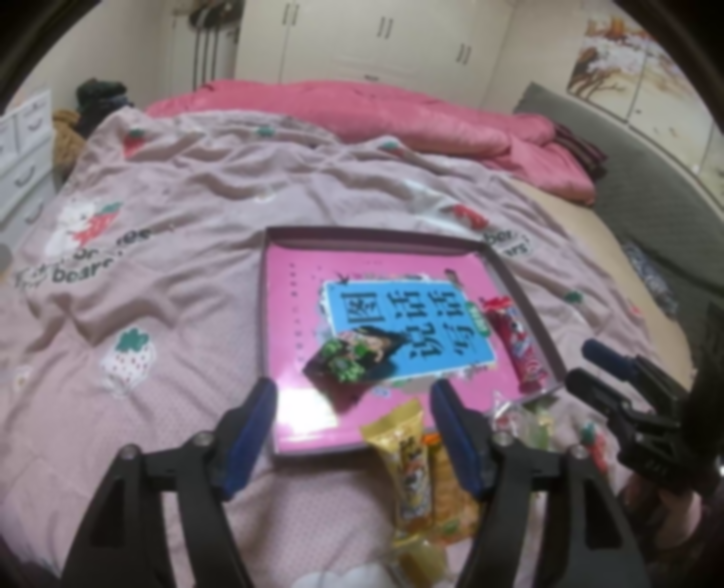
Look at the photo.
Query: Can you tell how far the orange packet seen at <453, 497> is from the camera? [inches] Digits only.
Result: 5.9
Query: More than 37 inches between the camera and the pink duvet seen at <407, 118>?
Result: No.
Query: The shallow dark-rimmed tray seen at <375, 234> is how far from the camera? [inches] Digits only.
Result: 12.6
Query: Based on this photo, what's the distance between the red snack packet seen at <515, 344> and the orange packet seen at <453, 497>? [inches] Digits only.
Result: 7.1
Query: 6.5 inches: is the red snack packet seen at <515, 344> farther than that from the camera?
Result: Yes.
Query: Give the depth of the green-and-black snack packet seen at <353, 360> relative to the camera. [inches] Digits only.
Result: 7.9
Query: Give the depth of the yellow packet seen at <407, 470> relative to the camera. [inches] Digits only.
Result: 5.6
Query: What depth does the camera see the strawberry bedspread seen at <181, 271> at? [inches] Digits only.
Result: 9.1
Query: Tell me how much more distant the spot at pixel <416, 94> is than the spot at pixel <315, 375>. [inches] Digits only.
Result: 35.7
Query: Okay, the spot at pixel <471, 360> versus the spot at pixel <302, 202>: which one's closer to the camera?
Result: spot at pixel <471, 360>
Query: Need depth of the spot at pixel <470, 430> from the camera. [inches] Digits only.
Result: 3.2
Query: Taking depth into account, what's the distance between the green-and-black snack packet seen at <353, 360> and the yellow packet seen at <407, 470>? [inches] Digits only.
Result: 3.5
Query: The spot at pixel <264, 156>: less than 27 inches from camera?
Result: Yes.
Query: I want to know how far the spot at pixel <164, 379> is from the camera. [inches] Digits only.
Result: 7.0
